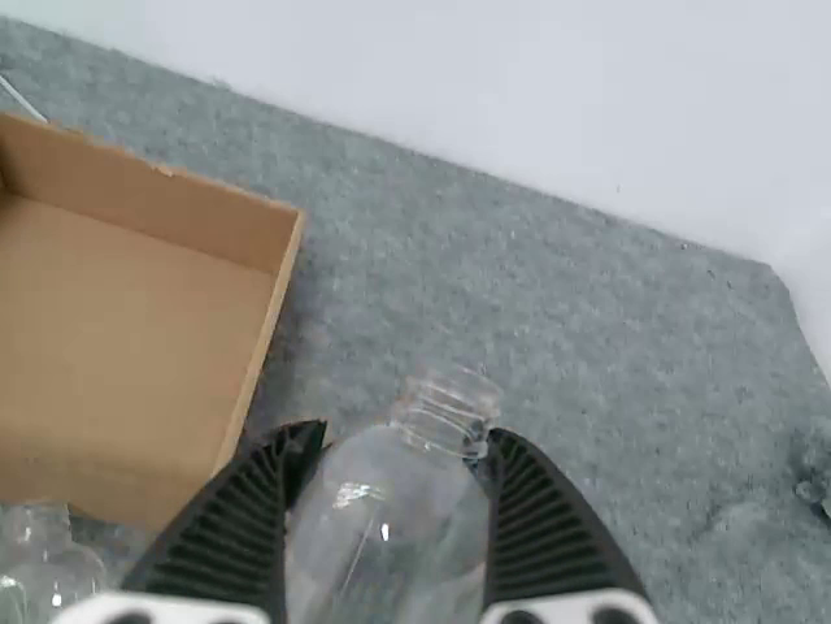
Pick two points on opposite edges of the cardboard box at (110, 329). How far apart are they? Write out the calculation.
True size: about 15.2 cm
Endpoints: (67, 501), (153, 165)
Apparent size = sqrt((153 - 67)^2 + (501 - 165)^2) = 347 px
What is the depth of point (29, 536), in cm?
21.5
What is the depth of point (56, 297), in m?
0.276
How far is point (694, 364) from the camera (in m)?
0.407
